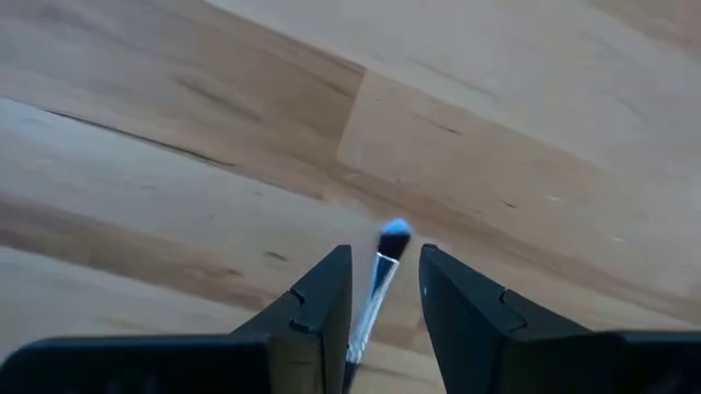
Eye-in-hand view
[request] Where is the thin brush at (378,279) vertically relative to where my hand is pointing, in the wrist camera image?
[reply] Shift 0.017 meters down to line up.
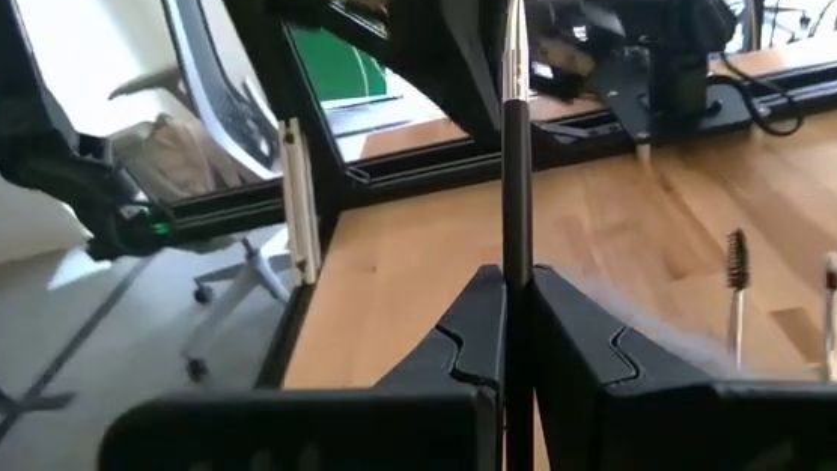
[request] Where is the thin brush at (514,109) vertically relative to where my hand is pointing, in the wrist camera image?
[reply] Shift 0.038 meters up to line up.
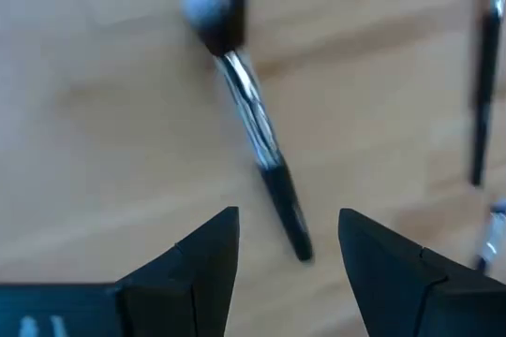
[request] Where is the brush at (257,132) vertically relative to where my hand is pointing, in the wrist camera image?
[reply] Shift 0.029 meters up to line up.
